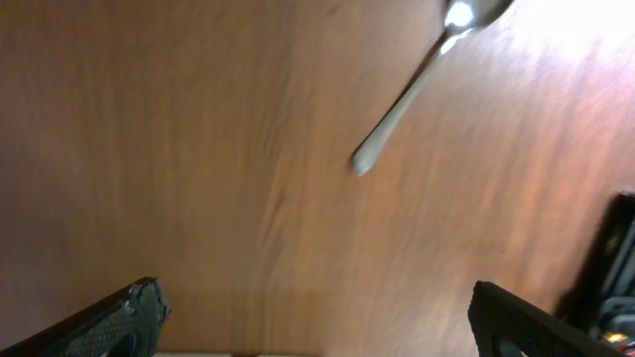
- left/right shift for the spoon at x=463, y=23 (millimetres; count right as positive): 113
- approach-axis distance from the fingertips to the spoon at x=463, y=23 (millimetres): 200
- vertical end effector jog to the spoon at x=463, y=23 in wrist frame (millimetres; count up as positive): 77
